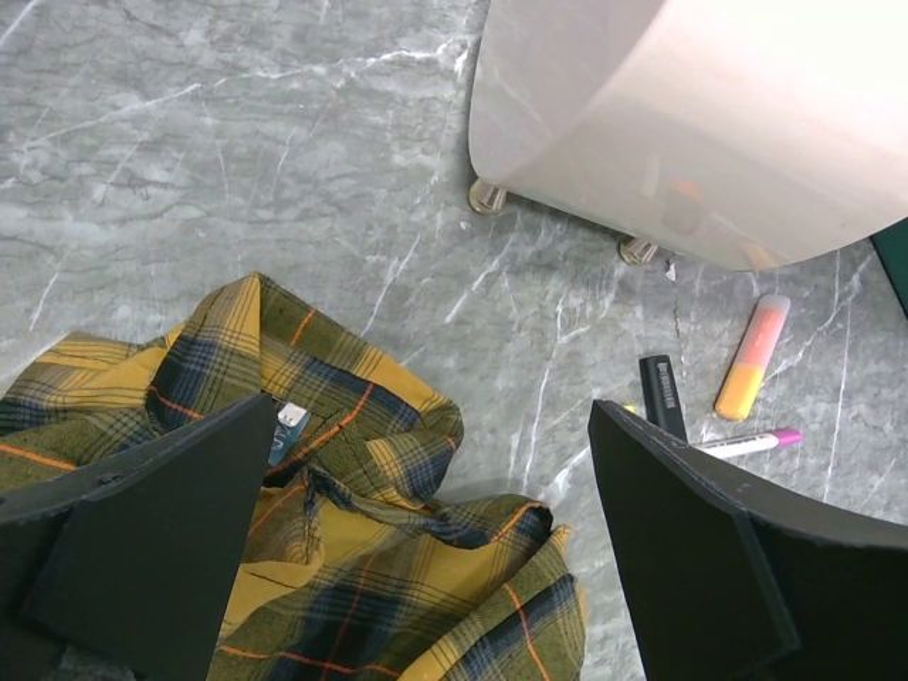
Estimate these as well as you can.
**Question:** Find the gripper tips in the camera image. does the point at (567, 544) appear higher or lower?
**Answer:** Lower.

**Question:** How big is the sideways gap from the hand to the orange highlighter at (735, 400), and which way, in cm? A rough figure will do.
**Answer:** Right 22 cm.

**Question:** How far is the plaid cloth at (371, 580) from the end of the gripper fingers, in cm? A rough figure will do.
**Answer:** Approximately 18 cm.

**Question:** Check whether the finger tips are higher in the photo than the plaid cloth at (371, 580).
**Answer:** Yes.

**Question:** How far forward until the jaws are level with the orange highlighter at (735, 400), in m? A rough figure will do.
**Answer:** Approximately 0.15 m.

